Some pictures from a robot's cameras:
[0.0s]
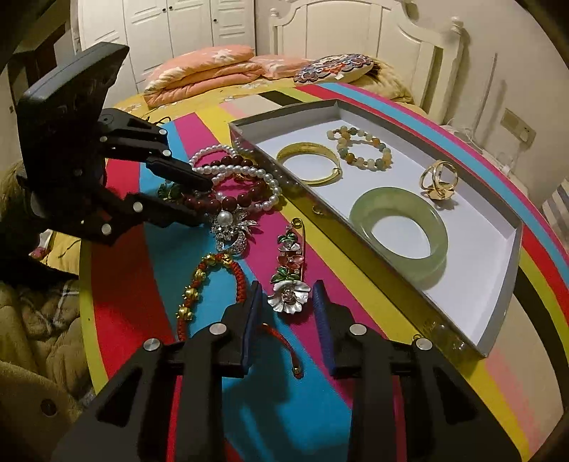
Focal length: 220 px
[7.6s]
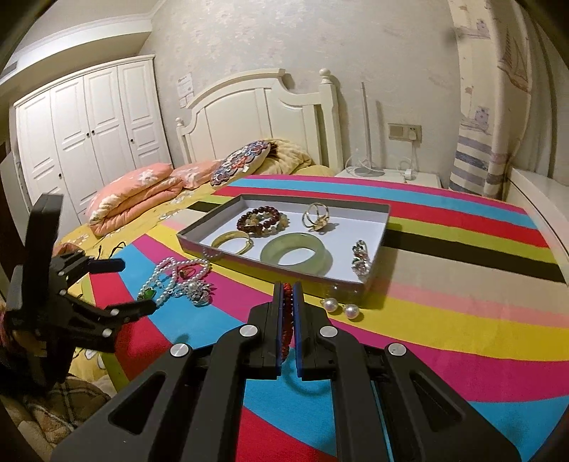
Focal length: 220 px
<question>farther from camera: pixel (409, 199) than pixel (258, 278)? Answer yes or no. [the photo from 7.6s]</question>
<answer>yes</answer>
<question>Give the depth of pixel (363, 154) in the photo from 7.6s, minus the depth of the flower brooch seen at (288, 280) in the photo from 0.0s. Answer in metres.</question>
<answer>0.953</answer>
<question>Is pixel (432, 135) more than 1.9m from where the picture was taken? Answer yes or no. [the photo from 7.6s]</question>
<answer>no</answer>
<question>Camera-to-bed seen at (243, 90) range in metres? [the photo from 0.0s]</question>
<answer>0.907</answer>
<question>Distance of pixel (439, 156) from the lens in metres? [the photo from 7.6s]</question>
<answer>0.837</answer>
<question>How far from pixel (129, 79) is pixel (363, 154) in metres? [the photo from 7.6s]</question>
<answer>2.441</answer>
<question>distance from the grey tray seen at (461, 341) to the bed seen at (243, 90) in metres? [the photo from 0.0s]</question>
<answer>1.176</answer>
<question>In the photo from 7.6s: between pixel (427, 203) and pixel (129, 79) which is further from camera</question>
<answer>pixel (129, 79)</answer>
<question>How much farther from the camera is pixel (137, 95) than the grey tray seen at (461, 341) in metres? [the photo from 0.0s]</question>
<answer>1.084</answer>
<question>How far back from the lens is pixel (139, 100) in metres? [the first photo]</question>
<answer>1.021</answer>
